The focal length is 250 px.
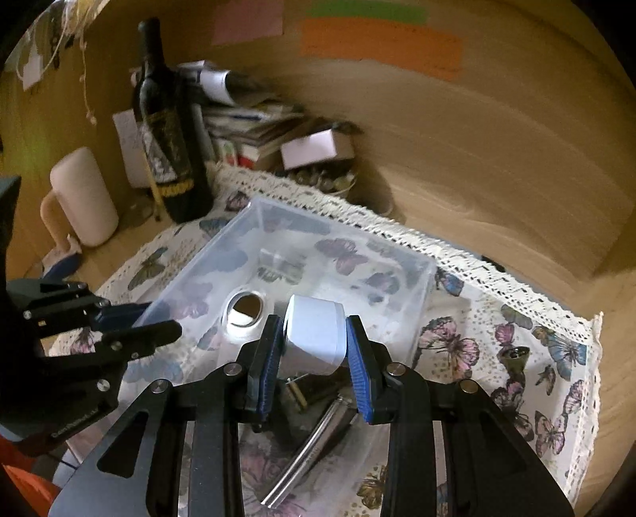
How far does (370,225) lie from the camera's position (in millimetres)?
270

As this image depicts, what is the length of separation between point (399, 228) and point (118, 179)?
1.460 ft

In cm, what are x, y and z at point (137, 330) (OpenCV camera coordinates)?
(-10.2, 3.9, 11.5)

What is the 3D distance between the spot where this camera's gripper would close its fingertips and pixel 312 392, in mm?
62

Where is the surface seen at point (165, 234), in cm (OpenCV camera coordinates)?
(-20.2, -4.1, 29.5)

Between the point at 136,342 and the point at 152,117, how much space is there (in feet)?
0.793

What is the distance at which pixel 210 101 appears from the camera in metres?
0.247

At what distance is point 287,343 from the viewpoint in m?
0.109

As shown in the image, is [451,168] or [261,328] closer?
[261,328]

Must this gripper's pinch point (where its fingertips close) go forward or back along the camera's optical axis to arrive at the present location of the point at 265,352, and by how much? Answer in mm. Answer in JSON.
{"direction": "back", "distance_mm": 42}

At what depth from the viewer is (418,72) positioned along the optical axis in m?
0.198

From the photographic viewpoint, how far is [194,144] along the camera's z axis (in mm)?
259

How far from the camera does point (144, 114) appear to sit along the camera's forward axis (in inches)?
7.66

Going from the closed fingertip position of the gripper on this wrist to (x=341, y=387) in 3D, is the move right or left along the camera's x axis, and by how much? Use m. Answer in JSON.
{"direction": "right", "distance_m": 0.021}

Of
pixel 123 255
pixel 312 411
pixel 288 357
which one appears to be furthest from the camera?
pixel 123 255

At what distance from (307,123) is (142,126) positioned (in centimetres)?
19.8

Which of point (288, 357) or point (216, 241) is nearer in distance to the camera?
point (288, 357)

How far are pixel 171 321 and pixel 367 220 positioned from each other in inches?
8.58

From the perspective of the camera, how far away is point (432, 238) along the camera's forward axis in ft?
0.824

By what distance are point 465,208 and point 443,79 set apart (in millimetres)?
172

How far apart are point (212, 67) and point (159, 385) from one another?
302 mm

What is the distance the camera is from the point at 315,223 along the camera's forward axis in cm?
19.7

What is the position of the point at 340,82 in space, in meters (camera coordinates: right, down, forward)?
(0.037, -0.236, 0.254)

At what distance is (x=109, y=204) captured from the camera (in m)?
0.282

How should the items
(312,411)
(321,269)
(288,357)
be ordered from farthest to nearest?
(321,269)
(312,411)
(288,357)

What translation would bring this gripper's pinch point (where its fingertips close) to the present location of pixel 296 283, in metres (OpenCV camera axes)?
(-0.016, -0.018, 0.112)

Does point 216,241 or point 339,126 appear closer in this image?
point 216,241
